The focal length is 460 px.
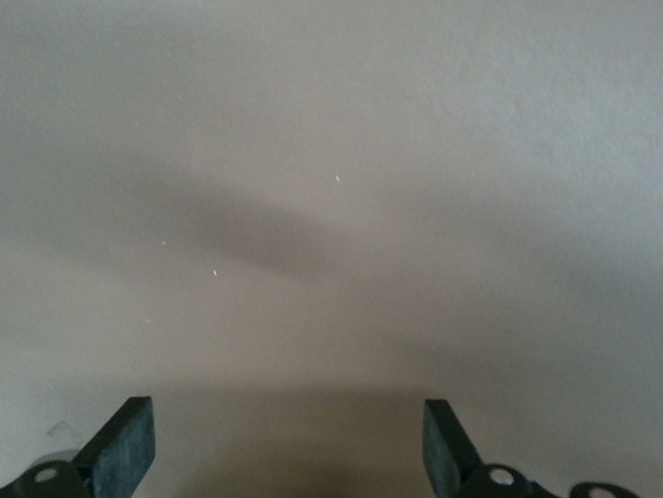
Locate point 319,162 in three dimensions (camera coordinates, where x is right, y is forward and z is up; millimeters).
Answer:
(-7, 256, 48)

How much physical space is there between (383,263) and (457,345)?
0.08 metres

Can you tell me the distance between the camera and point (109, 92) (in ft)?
0.80

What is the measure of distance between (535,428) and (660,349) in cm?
9.3

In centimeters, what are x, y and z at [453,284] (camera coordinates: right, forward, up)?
(7.4, 28.0, -2.2)

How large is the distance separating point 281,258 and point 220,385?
105mm

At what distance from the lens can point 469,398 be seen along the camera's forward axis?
311 mm

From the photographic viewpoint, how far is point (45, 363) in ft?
1.01

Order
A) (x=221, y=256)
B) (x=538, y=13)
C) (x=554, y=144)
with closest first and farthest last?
(x=538, y=13) → (x=554, y=144) → (x=221, y=256)

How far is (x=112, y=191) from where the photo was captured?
264 mm

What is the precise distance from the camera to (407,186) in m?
0.26

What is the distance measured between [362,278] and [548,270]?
0.364 ft

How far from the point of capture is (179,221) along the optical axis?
270 millimetres

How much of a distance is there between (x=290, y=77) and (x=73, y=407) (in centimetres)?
27.4

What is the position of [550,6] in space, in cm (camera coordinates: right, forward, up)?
(10.7, 22.6, 11.9)

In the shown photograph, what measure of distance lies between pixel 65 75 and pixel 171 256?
0.12 meters

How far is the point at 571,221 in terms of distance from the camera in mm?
264

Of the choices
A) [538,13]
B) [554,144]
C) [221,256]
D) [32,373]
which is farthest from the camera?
[32,373]

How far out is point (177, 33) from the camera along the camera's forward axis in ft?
0.77

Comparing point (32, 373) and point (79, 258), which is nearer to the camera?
point (79, 258)

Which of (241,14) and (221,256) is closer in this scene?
(241,14)

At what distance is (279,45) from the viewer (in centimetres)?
23.5

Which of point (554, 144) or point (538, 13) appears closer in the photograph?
point (538, 13)
